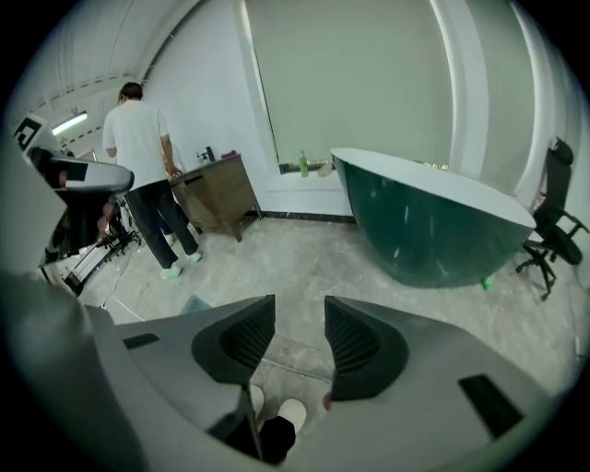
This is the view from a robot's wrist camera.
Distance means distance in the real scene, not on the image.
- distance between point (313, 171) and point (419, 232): 1.16 m
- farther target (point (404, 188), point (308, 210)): point (308, 210)
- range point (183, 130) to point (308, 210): 1.92 m
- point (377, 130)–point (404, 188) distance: 0.92 m
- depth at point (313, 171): 1.34 m
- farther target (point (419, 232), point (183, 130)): point (183, 130)
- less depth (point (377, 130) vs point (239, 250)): point (377, 130)
